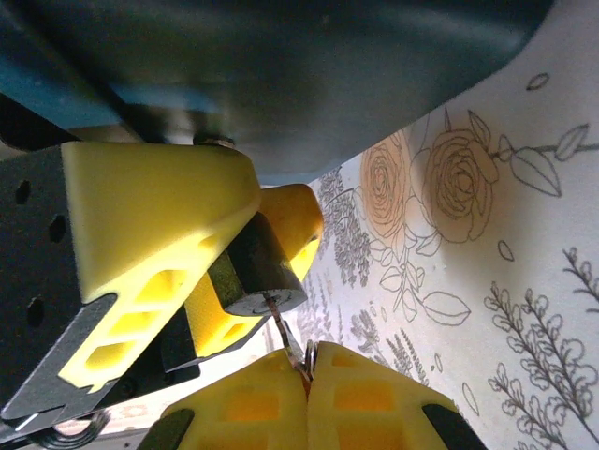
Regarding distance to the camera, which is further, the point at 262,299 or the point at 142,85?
the point at 262,299

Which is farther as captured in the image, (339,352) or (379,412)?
(339,352)

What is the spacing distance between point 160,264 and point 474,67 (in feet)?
0.236

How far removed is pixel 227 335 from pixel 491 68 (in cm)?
10.6

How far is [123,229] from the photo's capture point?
0.233 ft

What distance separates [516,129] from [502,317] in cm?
3.6

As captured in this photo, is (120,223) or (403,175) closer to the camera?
(120,223)

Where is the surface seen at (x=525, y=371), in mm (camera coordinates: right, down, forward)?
(41, 27, 66)

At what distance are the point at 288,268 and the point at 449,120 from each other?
5.4 cm

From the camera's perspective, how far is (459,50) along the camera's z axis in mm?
62

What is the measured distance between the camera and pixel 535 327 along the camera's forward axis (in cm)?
6.3

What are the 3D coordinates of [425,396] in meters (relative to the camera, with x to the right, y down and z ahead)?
(0.022, 0.031, 0.065)

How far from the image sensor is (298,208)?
0.343ft

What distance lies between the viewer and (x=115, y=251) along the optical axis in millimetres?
69

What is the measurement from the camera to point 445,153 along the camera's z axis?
0.087 metres

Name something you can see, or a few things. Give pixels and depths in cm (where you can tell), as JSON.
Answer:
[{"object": "padlock", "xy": [254, 270], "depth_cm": 8.7}, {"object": "thin silvery key", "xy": [287, 331]}]

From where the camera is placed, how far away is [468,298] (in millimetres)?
81

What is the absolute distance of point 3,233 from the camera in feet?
0.268
